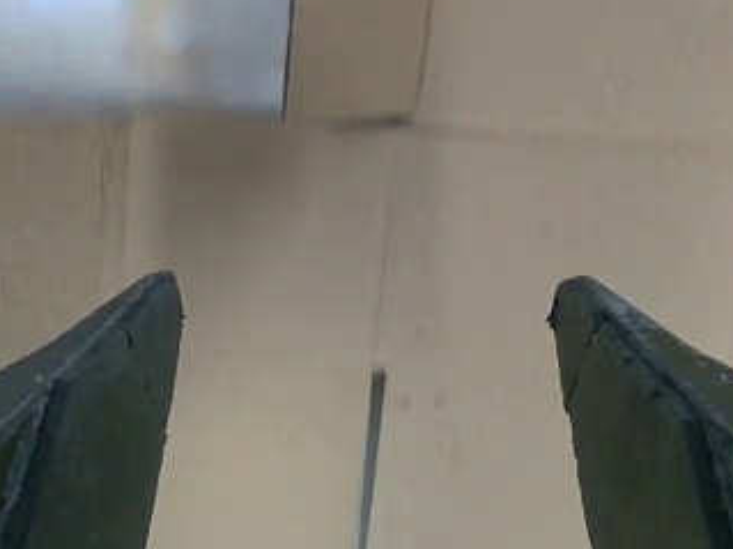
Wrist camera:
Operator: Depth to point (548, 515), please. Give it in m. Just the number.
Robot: 0.259
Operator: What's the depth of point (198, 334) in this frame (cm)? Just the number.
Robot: 21.2
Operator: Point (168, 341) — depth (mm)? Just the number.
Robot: 142
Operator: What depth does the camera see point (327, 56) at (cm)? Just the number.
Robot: 20.7
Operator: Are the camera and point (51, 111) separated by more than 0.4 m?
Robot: No
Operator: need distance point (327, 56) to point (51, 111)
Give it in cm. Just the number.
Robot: 6.3
